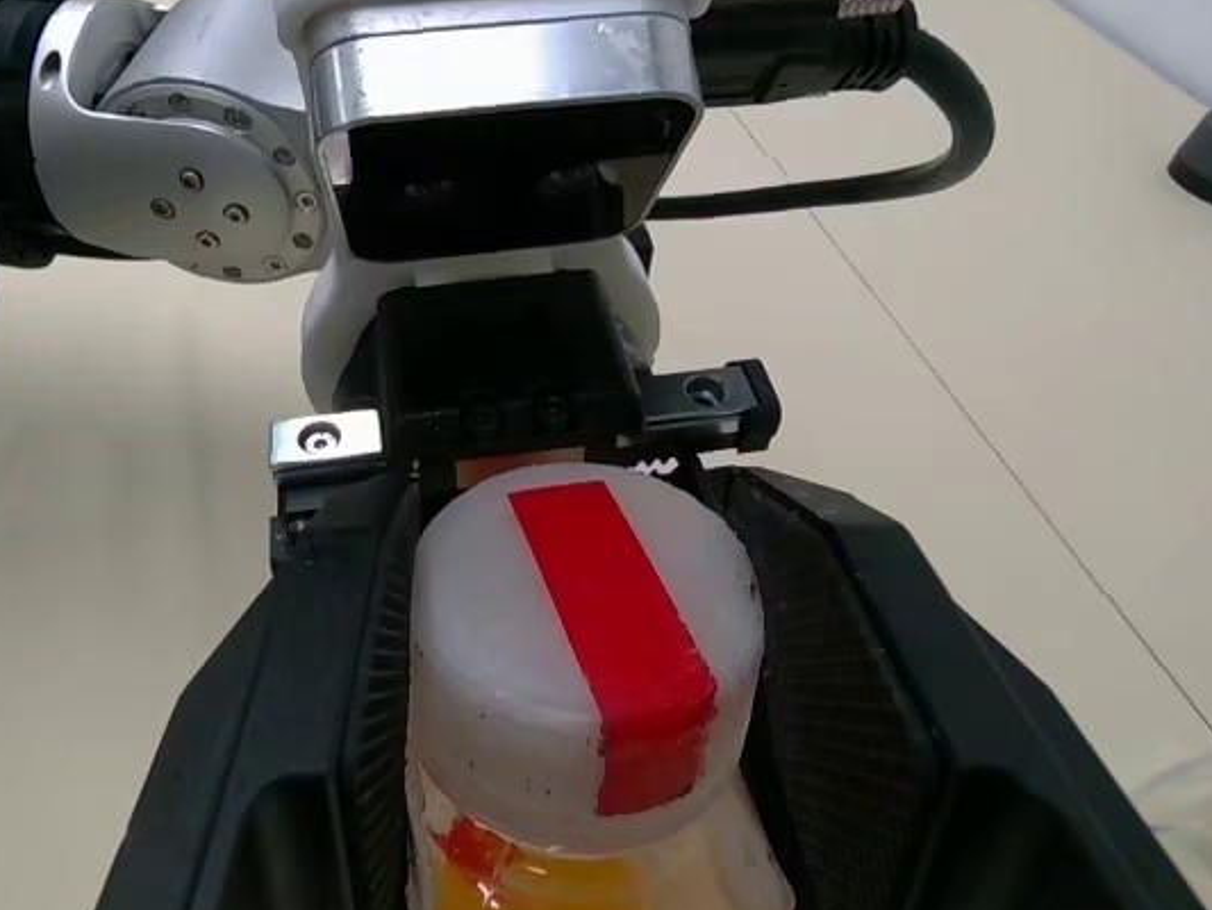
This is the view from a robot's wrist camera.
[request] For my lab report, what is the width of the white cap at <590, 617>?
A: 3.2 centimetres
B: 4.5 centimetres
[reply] A
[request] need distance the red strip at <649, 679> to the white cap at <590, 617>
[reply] 0.8 centimetres
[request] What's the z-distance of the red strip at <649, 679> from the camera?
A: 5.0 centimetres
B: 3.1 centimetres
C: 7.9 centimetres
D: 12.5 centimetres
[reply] C
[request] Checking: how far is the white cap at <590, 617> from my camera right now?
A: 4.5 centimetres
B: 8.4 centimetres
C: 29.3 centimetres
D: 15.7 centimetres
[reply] B
